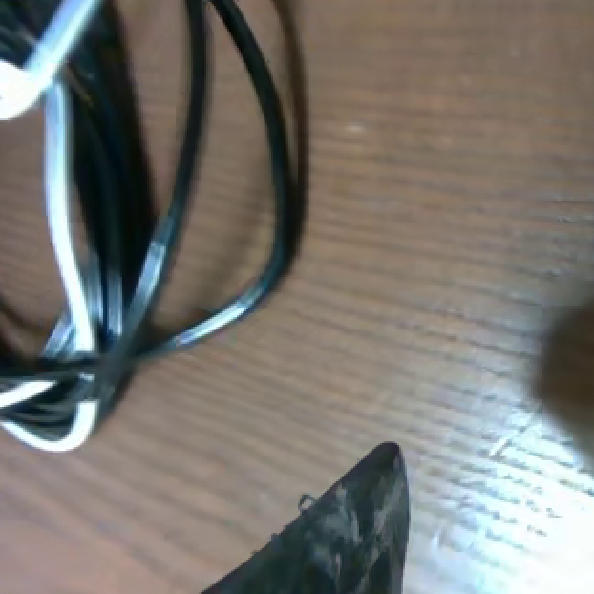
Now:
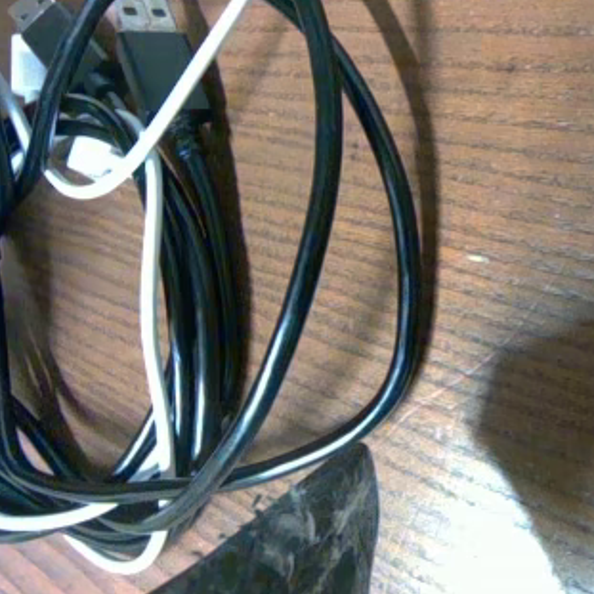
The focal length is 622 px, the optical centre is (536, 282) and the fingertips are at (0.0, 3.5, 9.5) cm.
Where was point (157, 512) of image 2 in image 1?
[82, 384]
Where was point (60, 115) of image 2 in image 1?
out of view
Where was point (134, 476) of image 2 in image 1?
[59, 358]
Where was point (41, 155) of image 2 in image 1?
out of view
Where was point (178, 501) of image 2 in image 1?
[100, 371]
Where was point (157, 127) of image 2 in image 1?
[56, 54]
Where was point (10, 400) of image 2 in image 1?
out of view
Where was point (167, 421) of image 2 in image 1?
[88, 310]
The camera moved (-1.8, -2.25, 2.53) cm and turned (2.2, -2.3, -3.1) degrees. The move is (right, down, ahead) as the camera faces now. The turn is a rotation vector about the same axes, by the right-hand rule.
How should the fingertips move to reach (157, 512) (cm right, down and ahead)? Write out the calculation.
Same point in image 1: (82, 384)
Lens distortion: small
Without the rotation = (82, 384) rotated by (-2.2, 2.3, 3.1) degrees = (111, 382)
Shift in y = 382 - 512 = -130 px
Pixels from centre = 382 - 282 = 100 px
Depth = (focal length * move down - pixels from centre * move ahead) / shift = (622 * (-2.25) - 100 * 2.53) / (-130) = (-1399.5 - 253) / (-130) = -1652.5 / (-130) = 12.7 cm
Right of the camera = (x - centre x) * depth / focal length = (157 - 536) * 12.7 / 622 = -7.7 cm
Down from the camera = (y - centre y) * depth / focal length = (512 - 282) * 12.7 / 622 = 4.7 cm
From the fingertips = (right, down, depth) - fingertips = (-7.7, 4.7, 12.7) - (0.0, 3.5, 9.5) = (-7.7, 1.2, 3.2) cm
If I closed now, would that point be between the fingertips? no
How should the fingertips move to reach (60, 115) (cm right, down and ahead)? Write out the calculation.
Same point in image 1: out of view, so can't triangulate
Estimated depth: about 15.5 cm
Right of the camera = (x - centre x) * depth / focal length = (60 - 536) * 15.5 / 622 = -11.9 cm
Down from the camera = (y - centre y) * depth / focal length = (115 - 282) * 15.5 / 622 = -4.2 cm
From the fingertips = (right, down, depth) - fingertips = (-11.9, -4.2, 15.5) - (0.0, 3.5, 9.5) = (-11.9, -7.7, 6.0) cm
If I closed now, would that point be between the fingertips? no
